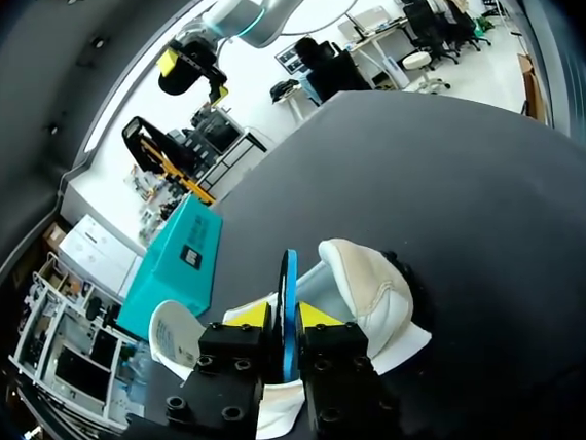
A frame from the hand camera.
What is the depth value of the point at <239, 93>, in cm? 248.4 centimetres.
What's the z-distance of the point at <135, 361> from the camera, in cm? 139.6 centimetres.
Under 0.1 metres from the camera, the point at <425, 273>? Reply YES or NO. NO.
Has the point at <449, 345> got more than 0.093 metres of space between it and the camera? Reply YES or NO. YES.
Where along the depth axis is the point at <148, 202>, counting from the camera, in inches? 116.2 inches.
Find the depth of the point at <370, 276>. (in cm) 11.4 centimetres.
